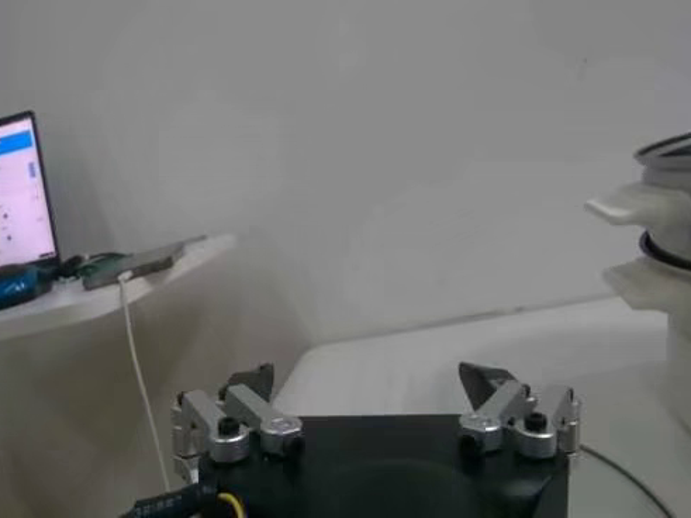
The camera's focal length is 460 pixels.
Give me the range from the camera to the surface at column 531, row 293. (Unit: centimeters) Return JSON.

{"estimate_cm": 68.3}

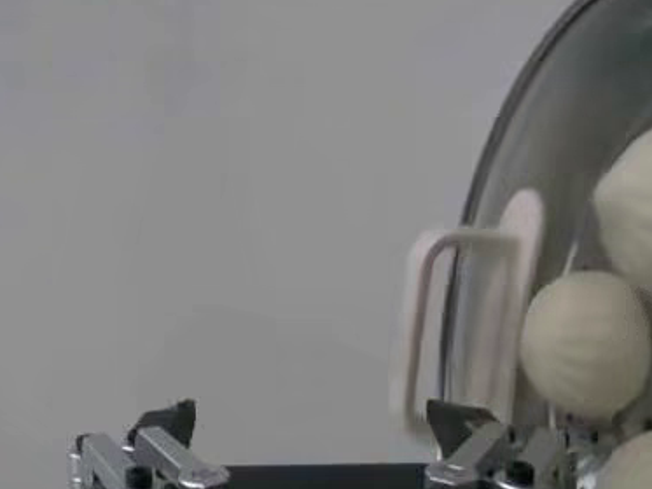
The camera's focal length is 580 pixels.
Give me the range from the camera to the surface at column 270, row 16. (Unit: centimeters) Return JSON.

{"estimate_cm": 56.2}

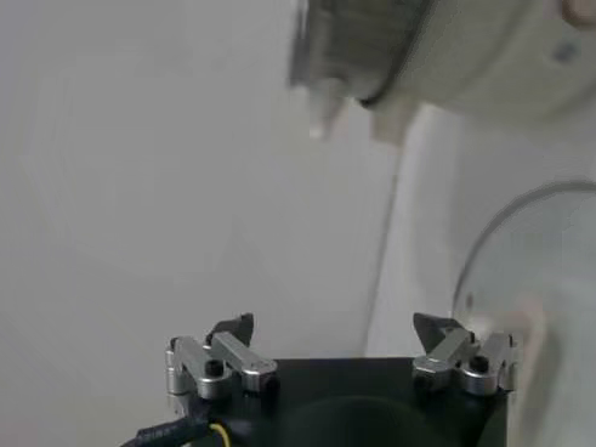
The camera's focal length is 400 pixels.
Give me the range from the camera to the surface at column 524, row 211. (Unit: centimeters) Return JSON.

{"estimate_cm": 33.8}

